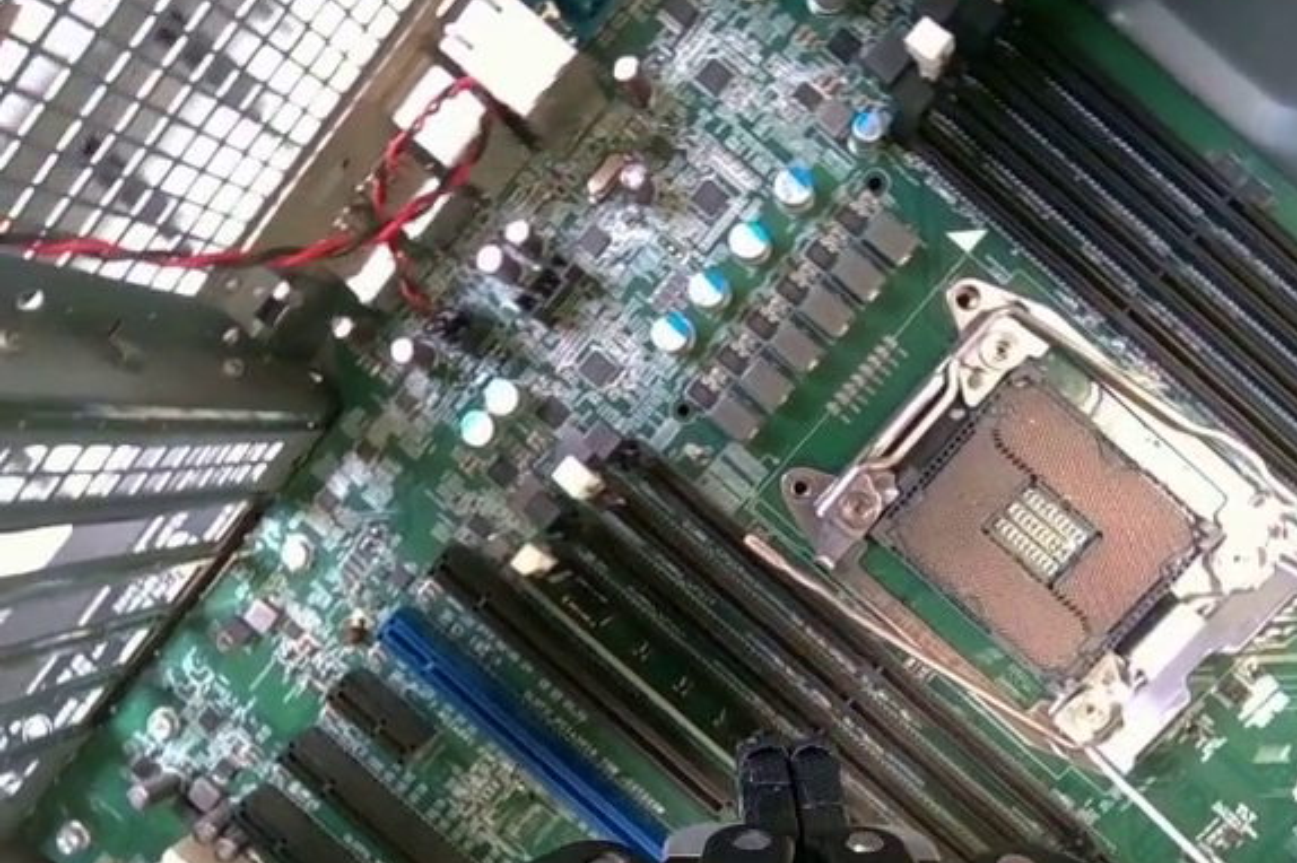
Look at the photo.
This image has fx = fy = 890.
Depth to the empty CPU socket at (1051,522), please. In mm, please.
199

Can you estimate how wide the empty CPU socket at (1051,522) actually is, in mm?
59

